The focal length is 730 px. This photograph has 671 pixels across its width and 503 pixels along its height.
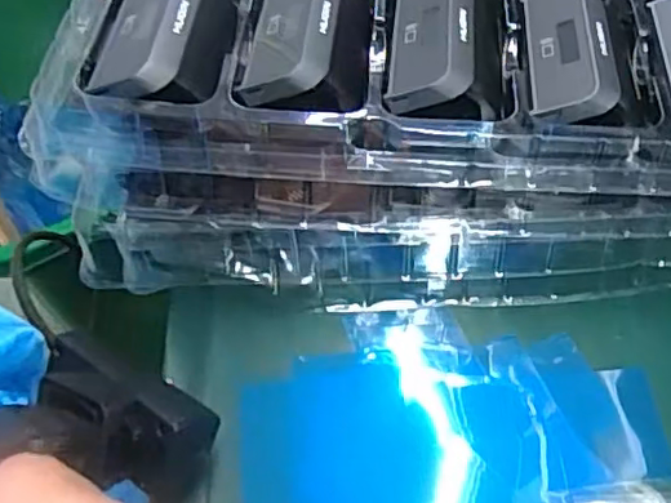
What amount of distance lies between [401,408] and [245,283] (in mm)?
91

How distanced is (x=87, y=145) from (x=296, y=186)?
0.285ft

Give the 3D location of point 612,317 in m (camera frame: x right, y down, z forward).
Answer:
(0.136, 0.032, 0.345)

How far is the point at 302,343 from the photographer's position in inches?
13.63

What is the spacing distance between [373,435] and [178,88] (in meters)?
0.171

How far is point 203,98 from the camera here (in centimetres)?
28.5

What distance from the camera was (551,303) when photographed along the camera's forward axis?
13.79 inches

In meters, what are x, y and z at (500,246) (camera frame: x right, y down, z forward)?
(0.077, -0.002, 0.330)

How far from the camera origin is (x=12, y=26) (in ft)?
2.768

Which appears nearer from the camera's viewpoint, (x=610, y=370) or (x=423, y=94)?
(x=423, y=94)

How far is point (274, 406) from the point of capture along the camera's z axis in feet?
1.101

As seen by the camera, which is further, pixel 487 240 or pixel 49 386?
pixel 487 240

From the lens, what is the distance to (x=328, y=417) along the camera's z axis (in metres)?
0.335

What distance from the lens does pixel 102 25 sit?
311 mm

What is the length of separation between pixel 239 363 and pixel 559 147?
0.172 m

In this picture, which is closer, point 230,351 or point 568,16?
point 568,16

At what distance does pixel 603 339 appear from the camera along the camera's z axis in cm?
33.8

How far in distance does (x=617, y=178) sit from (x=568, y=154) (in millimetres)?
25

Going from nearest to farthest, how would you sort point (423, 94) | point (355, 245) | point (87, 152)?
point (423, 94), point (87, 152), point (355, 245)

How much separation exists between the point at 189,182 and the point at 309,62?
0.088 meters

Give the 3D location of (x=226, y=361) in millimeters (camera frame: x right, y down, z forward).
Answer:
(-48, 49, 343)

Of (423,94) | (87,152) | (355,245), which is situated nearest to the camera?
(423,94)

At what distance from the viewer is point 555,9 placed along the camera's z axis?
1.000ft
